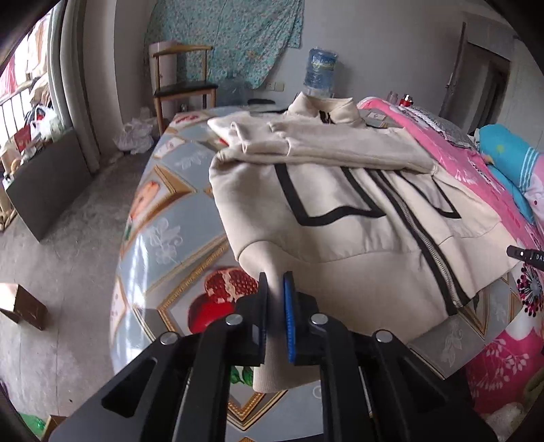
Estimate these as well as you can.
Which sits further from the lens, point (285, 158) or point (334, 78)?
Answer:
point (334, 78)
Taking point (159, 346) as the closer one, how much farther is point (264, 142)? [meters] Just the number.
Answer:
0.230
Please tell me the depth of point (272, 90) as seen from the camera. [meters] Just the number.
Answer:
1.689
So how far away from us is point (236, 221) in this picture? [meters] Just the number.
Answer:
0.176
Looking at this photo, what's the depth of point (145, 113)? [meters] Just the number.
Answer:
1.255
